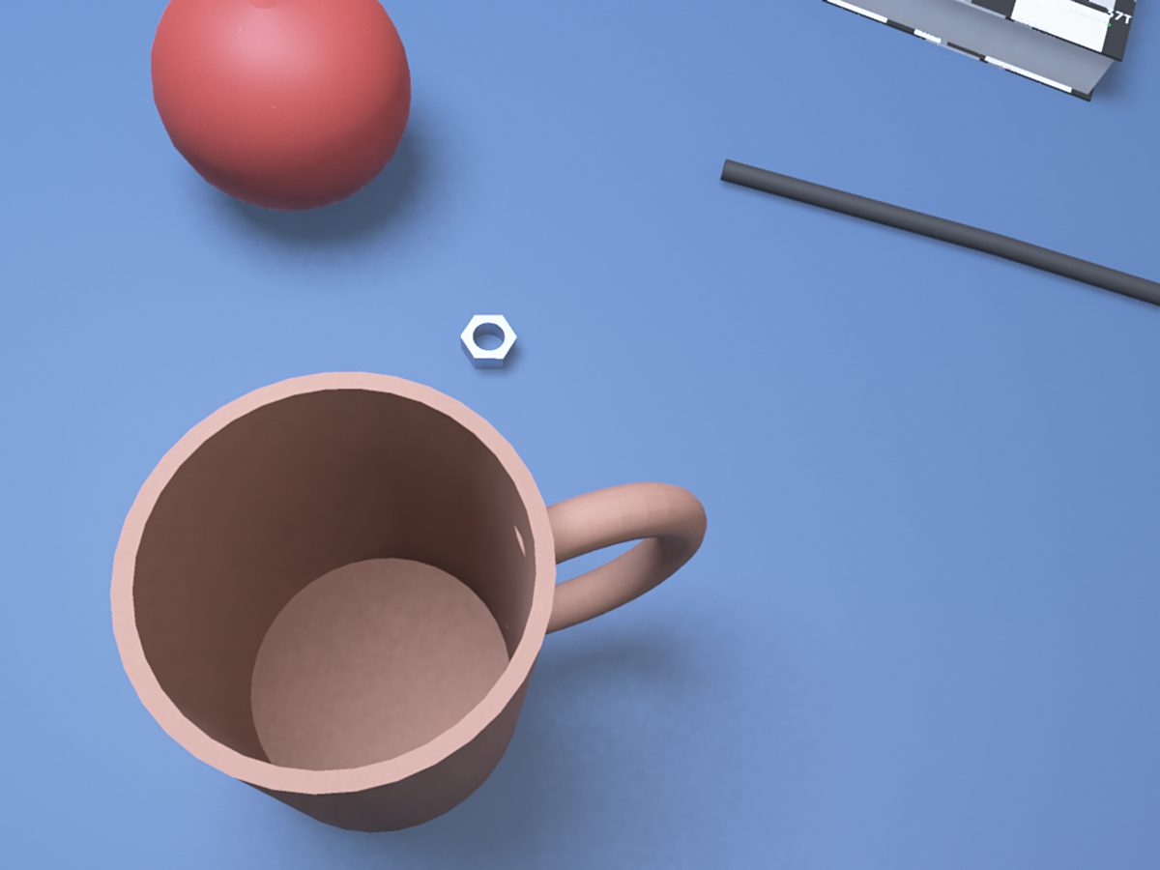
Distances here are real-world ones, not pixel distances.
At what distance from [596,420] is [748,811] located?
104 millimetres

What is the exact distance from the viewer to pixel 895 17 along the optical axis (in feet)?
1.133

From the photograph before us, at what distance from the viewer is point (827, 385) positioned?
288mm

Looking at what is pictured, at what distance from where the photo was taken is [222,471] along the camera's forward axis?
0.173m

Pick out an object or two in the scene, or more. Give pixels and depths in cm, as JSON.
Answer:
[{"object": "nut", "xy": [492, 329], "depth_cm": 28.1}]

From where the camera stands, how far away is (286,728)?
233 millimetres

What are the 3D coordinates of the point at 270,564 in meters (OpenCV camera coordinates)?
(-0.065, 0.027, 0.218)

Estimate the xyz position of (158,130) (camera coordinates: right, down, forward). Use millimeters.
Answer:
(-122, -88, 300)

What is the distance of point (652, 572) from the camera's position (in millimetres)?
217

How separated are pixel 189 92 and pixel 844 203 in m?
0.182

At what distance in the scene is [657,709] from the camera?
0.247 meters

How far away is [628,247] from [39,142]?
0.170 metres

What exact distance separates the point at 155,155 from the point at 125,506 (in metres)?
0.107

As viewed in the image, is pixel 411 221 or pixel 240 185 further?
pixel 411 221

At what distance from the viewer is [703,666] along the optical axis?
0.253m

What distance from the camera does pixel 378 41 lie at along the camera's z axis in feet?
0.844

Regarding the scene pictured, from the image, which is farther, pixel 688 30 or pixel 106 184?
pixel 688 30
